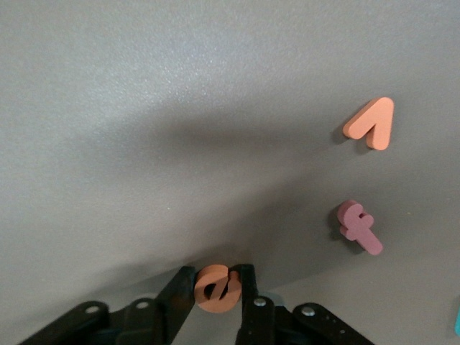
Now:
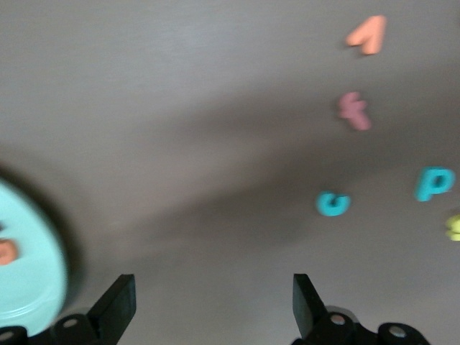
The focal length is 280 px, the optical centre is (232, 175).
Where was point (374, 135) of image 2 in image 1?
[389, 256]
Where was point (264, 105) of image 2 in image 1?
[225, 224]
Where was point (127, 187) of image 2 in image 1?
out of view
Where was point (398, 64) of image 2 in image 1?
[418, 160]
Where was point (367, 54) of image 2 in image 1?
[372, 149]
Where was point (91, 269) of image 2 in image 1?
out of view
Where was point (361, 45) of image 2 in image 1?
[364, 137]
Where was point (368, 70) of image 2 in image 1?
[376, 169]
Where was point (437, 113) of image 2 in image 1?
out of view
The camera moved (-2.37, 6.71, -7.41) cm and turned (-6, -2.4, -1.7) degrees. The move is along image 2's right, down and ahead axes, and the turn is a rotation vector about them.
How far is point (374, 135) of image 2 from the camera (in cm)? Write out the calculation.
In image 1: (389, 256)
Lens distortion: small
Without the rotation = (389, 256) rotated by (6, 2.4, 1.7) degrees = (398, 231)
Shift in y = 231 - 135 = 96 px
Pixels from centre = 231 - 175 = 56 px
Depth = (focal length * move down - pixels from centre * move ahead) / shift = (280 * 6.71 - 56 * (-7.41)) / 96 = (1878.8 - (-414.96)) / 96 = 2293.76 / 96 = 23.9 cm
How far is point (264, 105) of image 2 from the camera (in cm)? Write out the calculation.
In image 1: (225, 224)
Lens distortion: small
Without the rotation = (225, 224) rotated by (6, 2.4, 1.7) degrees = (236, 194)
Shift in y = 194 - 105 = 89 px
Pixels from centre = 194 - 175 = 19 px
Depth = (focal length * move down - pixels from centre * move ahead) / shift = (280 * 6.71 - 19 * (-7.41)) / 89 = (1878.8 - (-140.79)) / 89 = 2019.59 / 89 = 22.7 cm
